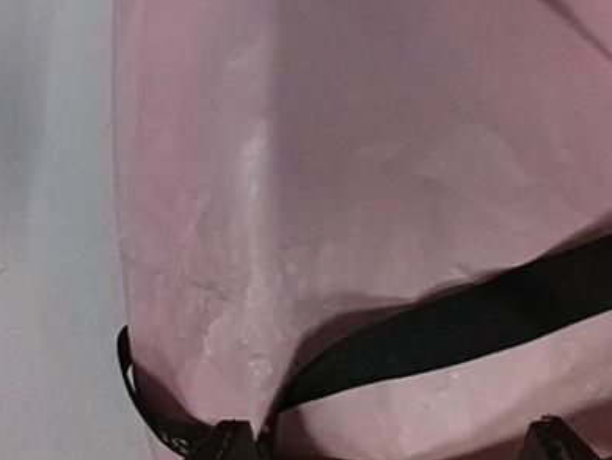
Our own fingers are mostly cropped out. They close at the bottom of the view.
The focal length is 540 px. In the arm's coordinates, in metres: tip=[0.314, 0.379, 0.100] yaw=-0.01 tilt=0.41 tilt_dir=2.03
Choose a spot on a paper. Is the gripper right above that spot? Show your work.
Paper: pixel (367, 96)
Spot straight below the gripper: (438, 318)
Gap right in the image ≈ -0.019 m
Gap up in the image ≈ 0.068 m
Image right, in the arm's axes = (cos(yaw), sin(yaw)) = (cos(-0.01), sin(-0.01)) = (1.000, -0.010)
Image up, in the arm's axes = (-sin(yaw), cos(yaw)) = (0.010, 1.000)
Move = gap right · image right + gap up · image up = -0.019 · (1.000, -0.010) + 0.068 · (0.010, 1.000) = (-0.018, 0.068) m
New position = tip + move = (0.314, 0.379) + (-0.018, 0.068) = (0.296, 0.447) m
Distance to move = √((-0.018)² + 0.068²) = 0.070 m
Lined up (within 0.02 m)? 0.070 ≥ 0.02, so no
